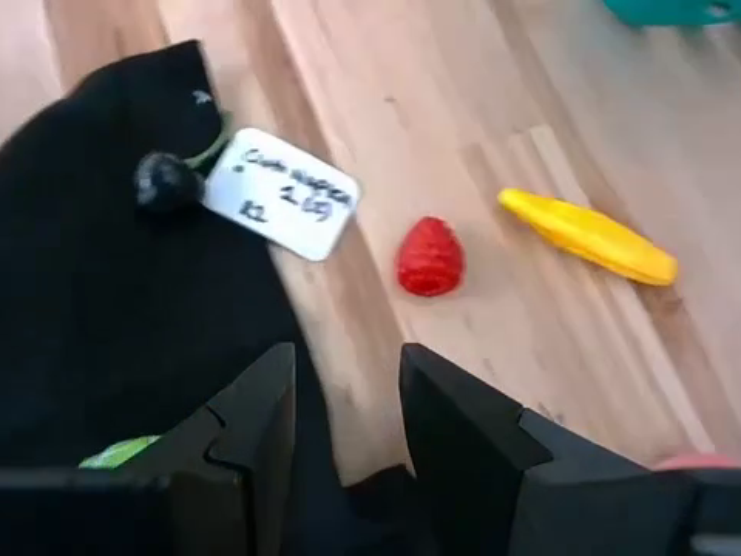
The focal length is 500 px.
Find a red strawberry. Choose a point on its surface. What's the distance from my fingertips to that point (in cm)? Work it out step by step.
Where the fingertips would meet: at (356, 369), depth ≈ 11.0 cm
Red strawberry: at (431, 257), depth ≈ 16.3 cm
Forward = object depth − fingertip depth = 16.3 − 11.0 = 5.3 cm
Right of the fingertips ≈ 2.9 cm
Down from the fingertips ≈ -2.7 cm
Total distance = √(forward² + right² + down²) = √(5.3² + 2.9² + (-2.7)²) = 6.6 cm
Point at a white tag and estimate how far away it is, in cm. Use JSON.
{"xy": [280, 192], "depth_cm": 18.1}
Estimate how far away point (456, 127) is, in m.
0.197
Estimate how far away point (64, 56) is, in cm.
19.4
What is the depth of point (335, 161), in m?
0.190
